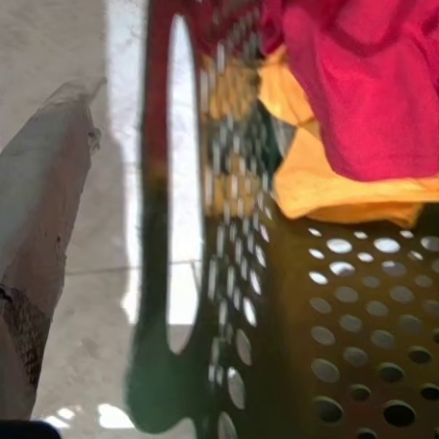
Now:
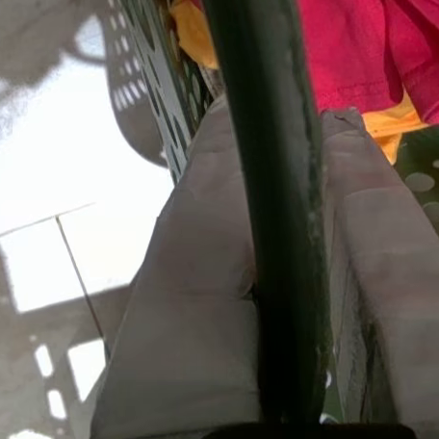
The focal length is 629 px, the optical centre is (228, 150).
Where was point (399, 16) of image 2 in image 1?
moved
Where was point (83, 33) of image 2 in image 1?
hidden
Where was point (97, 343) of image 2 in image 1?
hidden
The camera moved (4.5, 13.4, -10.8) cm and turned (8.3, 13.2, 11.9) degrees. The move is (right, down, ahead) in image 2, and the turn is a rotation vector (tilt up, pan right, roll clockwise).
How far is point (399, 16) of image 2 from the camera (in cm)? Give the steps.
Same point in image 1: it moved, so can't triangulate
Estimated depth ≈ 22.4 cm
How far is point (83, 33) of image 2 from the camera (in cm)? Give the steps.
Same point in image 1: hidden, so can't triangulate
Estimated depth ≈ 63.2 cm
